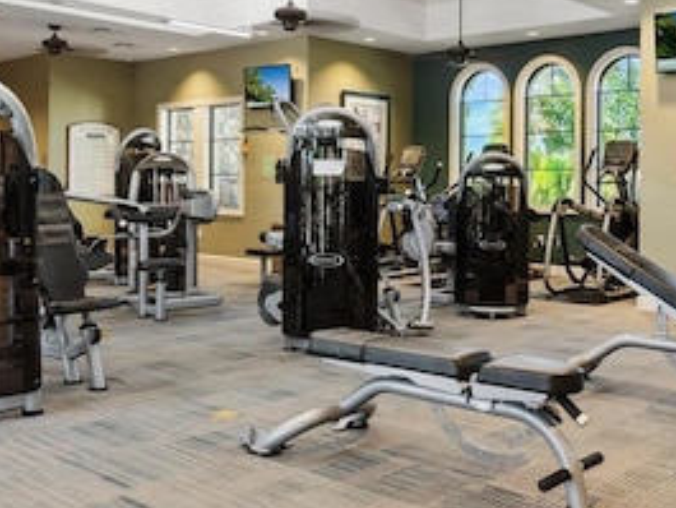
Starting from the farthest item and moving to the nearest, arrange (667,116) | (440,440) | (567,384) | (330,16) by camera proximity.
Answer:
(330,16) > (667,116) > (440,440) > (567,384)

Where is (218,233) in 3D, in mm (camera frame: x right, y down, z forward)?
(-1825, -358, 13244)

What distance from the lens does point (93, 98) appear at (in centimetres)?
1427

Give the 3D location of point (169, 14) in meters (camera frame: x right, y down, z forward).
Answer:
(-2.27, -3.30, 11.43)

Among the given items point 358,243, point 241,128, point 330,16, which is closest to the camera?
point 358,243

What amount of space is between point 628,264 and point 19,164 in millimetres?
3259

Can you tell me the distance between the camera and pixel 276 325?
7.01 metres

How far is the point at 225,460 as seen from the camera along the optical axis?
3.67 meters

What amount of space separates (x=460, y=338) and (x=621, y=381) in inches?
66.8

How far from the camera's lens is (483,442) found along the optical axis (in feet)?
12.3

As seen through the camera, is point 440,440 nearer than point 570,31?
Yes

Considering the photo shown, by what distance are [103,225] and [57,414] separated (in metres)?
10.7

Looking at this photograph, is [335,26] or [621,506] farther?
[335,26]

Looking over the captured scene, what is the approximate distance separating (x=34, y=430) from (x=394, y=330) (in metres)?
3.02

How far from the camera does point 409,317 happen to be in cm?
729

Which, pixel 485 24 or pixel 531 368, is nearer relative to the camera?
pixel 531 368

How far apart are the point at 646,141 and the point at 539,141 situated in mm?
3787

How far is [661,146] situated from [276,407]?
5.14 meters

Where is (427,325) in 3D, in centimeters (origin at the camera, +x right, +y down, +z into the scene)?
(73, 55, 675)

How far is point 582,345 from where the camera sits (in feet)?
20.3

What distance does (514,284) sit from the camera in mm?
7613

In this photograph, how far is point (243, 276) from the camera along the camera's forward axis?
35.7ft

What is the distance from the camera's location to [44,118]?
13848mm
